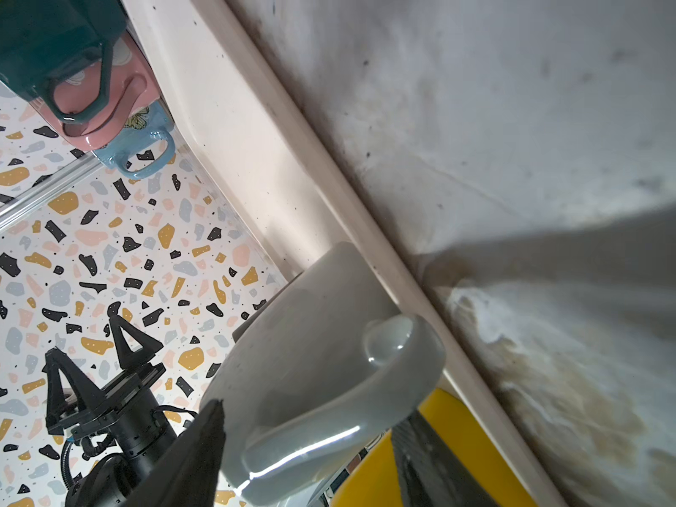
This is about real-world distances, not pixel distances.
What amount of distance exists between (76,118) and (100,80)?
39mm

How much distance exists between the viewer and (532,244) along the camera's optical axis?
71 millimetres

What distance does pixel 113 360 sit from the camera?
689 mm

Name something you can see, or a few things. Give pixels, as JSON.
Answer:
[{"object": "mug", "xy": [303, 334]}]

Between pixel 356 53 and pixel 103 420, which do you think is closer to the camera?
pixel 356 53

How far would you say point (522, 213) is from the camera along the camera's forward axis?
2.64 inches

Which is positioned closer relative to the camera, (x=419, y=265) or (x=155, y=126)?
(x=419, y=265)

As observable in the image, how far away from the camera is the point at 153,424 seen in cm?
34.6

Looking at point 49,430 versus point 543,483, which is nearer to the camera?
point 543,483

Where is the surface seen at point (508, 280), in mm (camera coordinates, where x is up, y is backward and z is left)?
(-7, -84, -46)

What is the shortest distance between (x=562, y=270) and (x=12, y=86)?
35.9cm

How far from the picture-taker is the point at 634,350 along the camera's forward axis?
0.07m

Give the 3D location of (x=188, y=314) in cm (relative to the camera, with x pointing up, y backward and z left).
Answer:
(-15.8, -74.9, 41.7)

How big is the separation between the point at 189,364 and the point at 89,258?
371mm

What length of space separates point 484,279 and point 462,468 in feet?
0.15

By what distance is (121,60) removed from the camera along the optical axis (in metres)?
0.28

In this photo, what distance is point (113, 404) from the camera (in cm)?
30.2

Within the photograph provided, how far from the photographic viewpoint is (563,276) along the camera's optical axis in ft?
0.23
